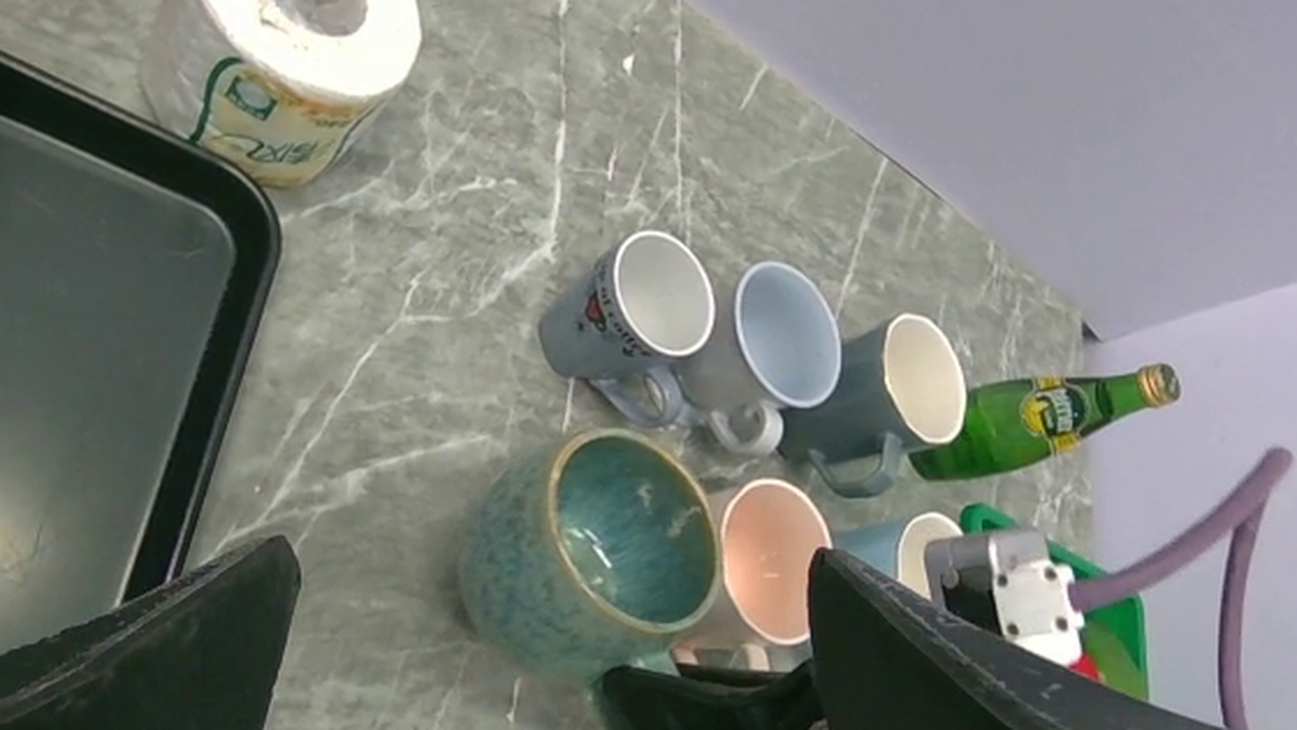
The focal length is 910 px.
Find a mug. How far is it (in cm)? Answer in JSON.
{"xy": [899, 397], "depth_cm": 56.6}
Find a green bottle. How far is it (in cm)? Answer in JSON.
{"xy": [1017, 420], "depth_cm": 64.5}
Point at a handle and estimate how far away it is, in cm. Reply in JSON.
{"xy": [869, 485], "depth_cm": 54.0}
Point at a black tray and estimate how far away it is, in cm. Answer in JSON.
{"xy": [56, 320], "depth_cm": 38.4}
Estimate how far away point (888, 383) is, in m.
0.530
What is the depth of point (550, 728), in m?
0.479
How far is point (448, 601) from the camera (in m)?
0.462
